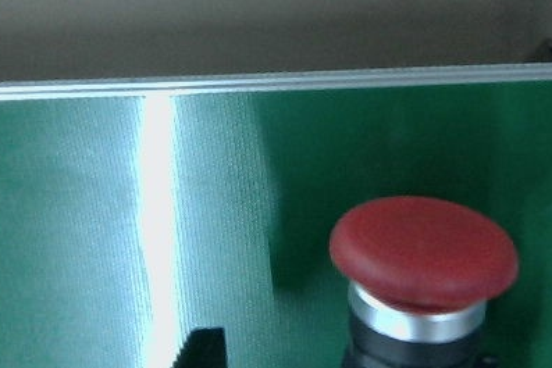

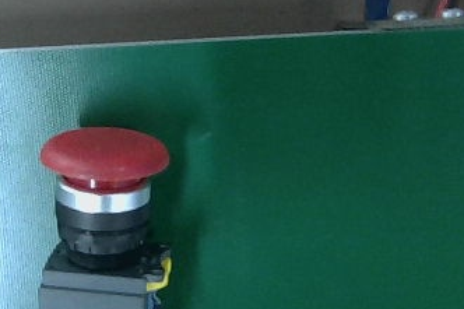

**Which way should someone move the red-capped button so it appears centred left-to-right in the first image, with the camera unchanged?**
Left

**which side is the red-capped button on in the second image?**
Left

